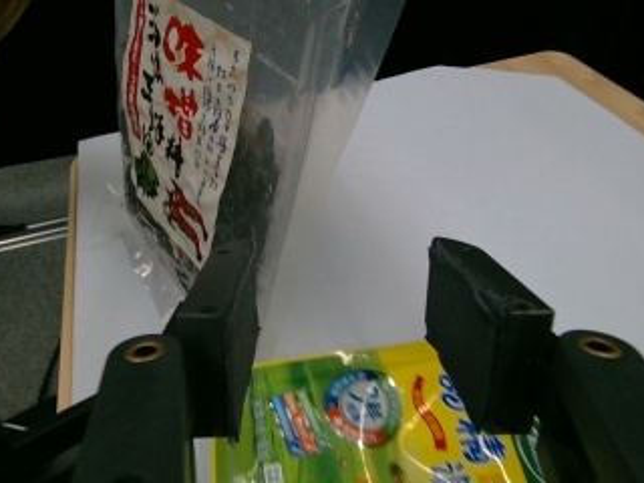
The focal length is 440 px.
(1) Let me check the distance from the pouch @ 353,413 to the spot at pixel 590,290.
Solution: Roughly 19.0 cm.
(2) What's the distance from my viewpoint to the spot at pixel 570,308?
Solution: Depth: 29.1 cm.
(3) Of the spot at pixel 590,290 and the pouch @ 353,413, which lies nearer to the camera?
Solution: The pouch @ 353,413, I think.
(4) Okay, the spot at pixel 21,377 versus the spot at pixel 109,216: which one's closer to the camera?
Solution: The spot at pixel 109,216, by the look of it.
